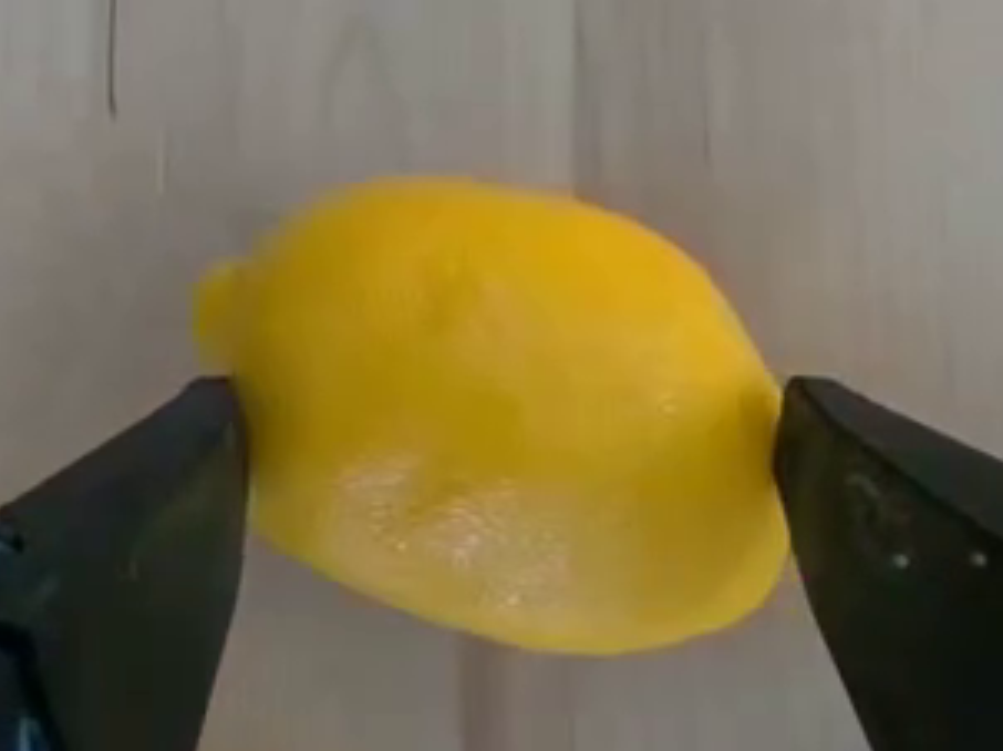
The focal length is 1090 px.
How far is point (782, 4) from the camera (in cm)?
13.6
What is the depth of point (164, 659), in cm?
7.4
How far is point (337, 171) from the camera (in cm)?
14.7
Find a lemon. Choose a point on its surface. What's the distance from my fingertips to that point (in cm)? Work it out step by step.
Where the fingertips would meet: pixel (523, 429), depth ≈ 10.9 cm
Lemon: pixel (503, 383), depth ≈ 10.7 cm
Forward = object depth - fingertip depth = 10.7 - 10.9 = -0.2 cm
Right of the fingertips ≈ -0.2 cm
Down from the fingertips ≈ -0.5 cm
Total distance = √(forward² + right² + down²) = √((-0.2)² + (-0.2)² + (-0.5)²) = 0.6 cm
